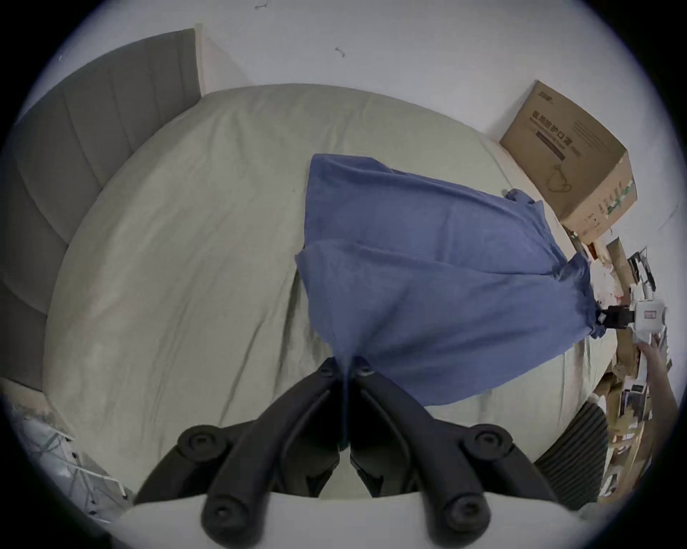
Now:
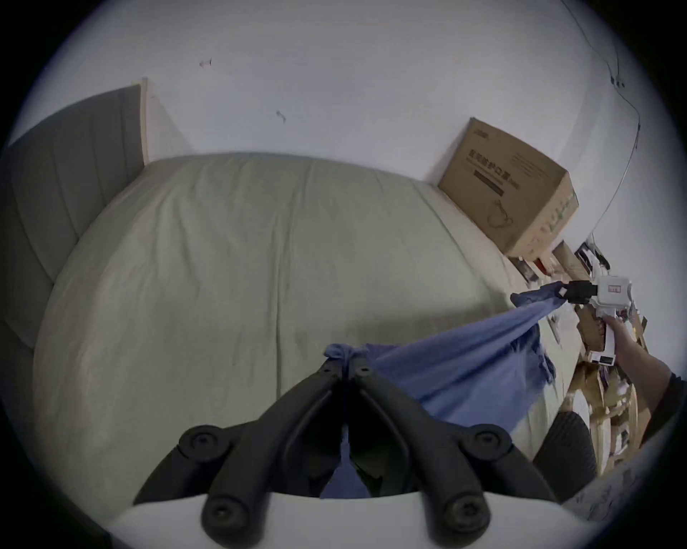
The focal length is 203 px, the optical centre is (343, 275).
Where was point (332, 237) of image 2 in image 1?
[386, 146]
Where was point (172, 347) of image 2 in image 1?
[210, 207]
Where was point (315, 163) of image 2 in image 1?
[374, 97]
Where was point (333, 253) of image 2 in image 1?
[384, 156]
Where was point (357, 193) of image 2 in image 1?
[415, 123]
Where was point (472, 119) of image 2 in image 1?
[537, 82]
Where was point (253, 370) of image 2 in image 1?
[285, 227]
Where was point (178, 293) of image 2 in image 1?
[228, 170]
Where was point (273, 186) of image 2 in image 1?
[330, 107]
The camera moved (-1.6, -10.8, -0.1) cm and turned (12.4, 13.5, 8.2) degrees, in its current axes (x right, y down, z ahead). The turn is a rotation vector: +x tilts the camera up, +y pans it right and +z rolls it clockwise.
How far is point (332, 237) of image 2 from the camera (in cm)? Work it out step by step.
Match in image 1: (386, 146)
Lens distortion: too large to triangulate
Estimated depth: about 41.8 cm
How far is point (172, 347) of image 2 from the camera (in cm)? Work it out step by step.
Match in image 1: (210, 207)
Lens distortion: too large to triangulate
Estimated depth: about 18.8 cm
